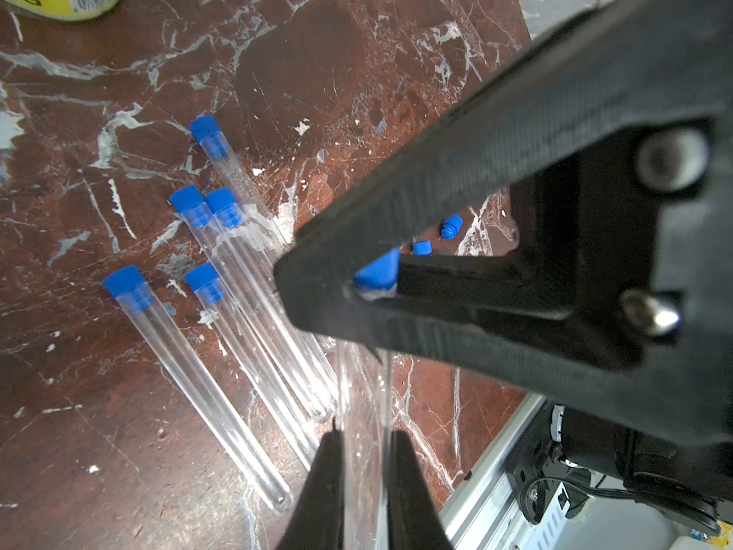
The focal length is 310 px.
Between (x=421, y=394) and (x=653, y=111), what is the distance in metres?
0.255

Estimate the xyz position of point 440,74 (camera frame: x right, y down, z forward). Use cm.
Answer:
(7.7, -19.8, 32.3)

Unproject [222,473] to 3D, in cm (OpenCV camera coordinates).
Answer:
(-8.3, 10.7, 17.8)

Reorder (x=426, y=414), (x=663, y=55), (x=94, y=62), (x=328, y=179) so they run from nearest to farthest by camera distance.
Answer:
1. (x=663, y=55)
2. (x=94, y=62)
3. (x=328, y=179)
4. (x=426, y=414)

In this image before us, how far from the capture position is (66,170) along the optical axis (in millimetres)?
157

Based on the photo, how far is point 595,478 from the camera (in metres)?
0.360

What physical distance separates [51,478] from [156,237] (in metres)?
0.115

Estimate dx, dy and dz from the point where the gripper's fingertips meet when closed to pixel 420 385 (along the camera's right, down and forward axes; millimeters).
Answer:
(46, 38, 168)

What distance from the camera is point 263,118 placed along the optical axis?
8.48 inches

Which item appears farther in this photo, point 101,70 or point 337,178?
point 337,178

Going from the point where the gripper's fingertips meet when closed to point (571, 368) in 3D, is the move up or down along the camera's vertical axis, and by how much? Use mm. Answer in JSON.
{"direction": "up", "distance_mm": 35}

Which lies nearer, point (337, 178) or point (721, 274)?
point (721, 274)

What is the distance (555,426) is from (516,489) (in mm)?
81

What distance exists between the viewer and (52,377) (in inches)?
5.76

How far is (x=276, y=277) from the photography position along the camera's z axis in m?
0.061

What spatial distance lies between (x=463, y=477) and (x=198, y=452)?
22.4cm

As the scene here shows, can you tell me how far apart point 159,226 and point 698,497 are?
0.423m

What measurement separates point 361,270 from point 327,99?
0.232 m

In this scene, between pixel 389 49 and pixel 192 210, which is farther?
pixel 389 49

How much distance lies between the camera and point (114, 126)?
0.170 metres

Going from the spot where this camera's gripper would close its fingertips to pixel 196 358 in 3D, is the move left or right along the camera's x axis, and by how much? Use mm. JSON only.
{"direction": "left", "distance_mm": 97}

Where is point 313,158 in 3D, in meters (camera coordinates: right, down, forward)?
(-0.040, -0.082, 0.233)

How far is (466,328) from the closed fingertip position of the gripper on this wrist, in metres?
0.059

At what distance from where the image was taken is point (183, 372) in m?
0.173

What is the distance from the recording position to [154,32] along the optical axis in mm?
185

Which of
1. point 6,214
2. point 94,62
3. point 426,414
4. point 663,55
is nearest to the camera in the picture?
point 663,55

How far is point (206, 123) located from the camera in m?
0.181
